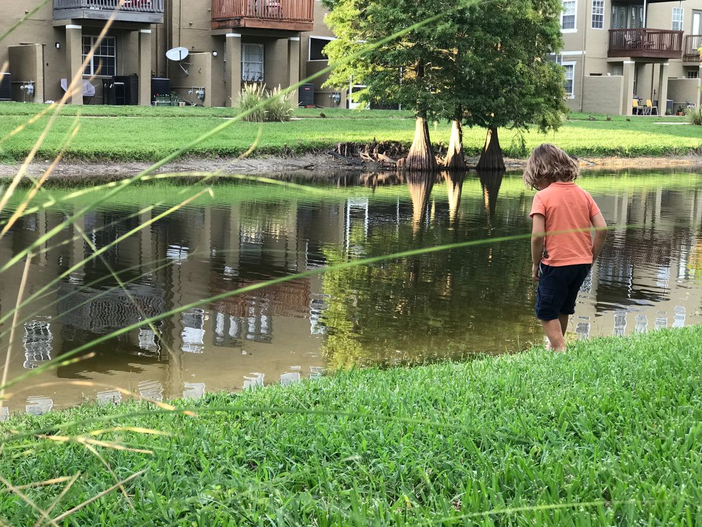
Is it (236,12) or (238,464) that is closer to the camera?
(238,464)

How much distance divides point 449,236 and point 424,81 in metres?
11.3

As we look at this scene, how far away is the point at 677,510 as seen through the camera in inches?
107

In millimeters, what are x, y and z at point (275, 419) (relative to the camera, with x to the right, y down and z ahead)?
(-338, 699, 3979)

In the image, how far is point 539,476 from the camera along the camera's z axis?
3076mm

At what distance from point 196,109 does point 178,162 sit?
901 cm

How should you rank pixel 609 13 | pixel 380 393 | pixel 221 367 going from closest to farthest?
pixel 380 393 → pixel 221 367 → pixel 609 13

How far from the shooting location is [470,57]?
2125cm

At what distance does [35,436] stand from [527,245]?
9193 millimetres

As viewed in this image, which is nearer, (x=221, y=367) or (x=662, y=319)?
(x=221, y=367)

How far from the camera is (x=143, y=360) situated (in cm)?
639

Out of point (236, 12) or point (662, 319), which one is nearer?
point (662, 319)

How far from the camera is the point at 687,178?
23.4 metres

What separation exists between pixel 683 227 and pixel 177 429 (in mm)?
11908

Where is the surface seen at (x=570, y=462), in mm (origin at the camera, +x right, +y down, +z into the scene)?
(812, 734, 3287)

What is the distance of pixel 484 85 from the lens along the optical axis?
2291 cm

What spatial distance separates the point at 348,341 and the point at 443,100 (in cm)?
1613

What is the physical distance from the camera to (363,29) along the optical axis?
72.4ft

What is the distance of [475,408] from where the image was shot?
399 centimetres

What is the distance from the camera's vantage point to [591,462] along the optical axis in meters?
3.25

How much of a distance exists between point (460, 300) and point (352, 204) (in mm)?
7800

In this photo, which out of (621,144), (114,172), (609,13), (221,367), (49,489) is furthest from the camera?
(609,13)

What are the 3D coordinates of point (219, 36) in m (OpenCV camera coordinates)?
(-5.05, -8.74, 34.22)
